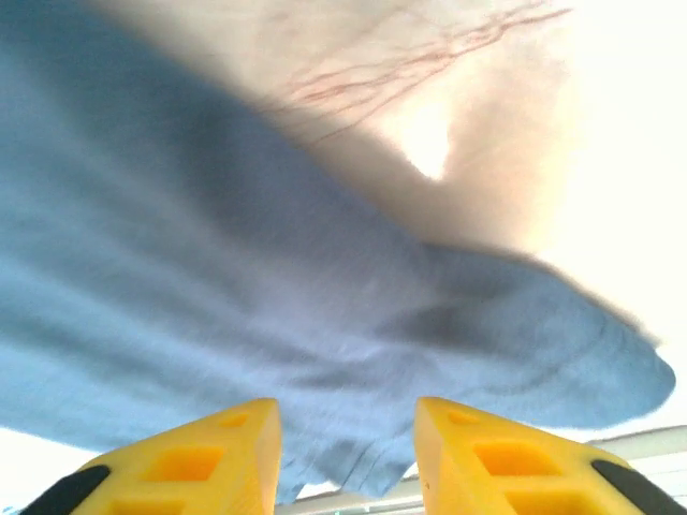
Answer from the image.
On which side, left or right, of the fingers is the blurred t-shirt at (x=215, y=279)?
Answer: left
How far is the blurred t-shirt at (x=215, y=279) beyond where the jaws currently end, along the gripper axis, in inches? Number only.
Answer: 0.8
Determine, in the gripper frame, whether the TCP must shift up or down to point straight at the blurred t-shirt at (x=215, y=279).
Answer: up
